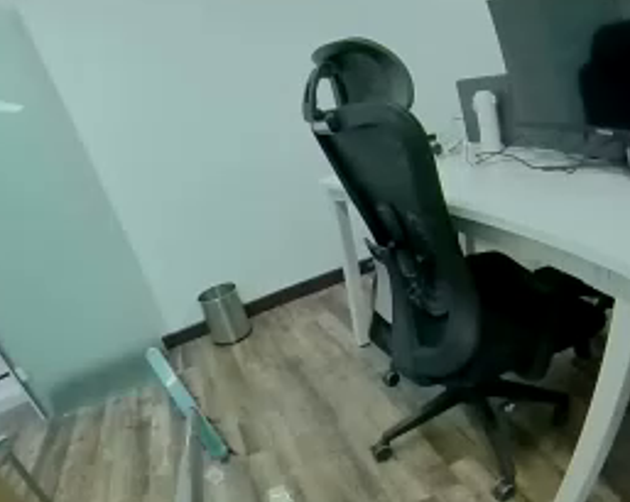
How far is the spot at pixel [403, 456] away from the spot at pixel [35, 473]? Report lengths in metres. 1.67
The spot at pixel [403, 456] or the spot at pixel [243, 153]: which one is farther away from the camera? spot at pixel [243, 153]
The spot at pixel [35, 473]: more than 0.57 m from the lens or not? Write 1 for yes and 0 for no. 1
